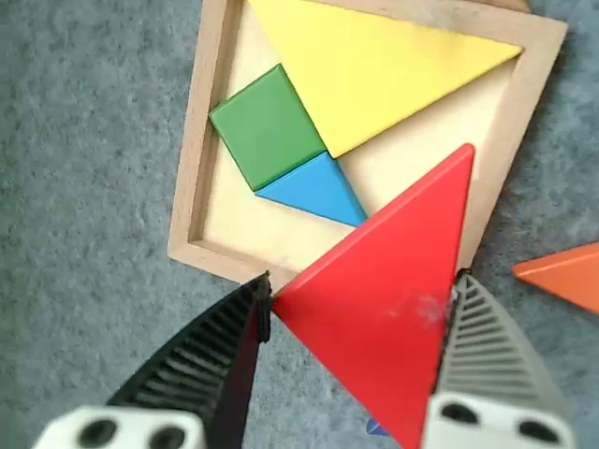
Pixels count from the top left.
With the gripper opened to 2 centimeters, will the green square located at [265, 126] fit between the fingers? no
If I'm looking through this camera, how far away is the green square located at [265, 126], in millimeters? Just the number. 160
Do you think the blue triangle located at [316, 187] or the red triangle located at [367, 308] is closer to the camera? red triangle
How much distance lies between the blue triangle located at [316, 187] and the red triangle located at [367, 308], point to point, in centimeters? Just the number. 5.6
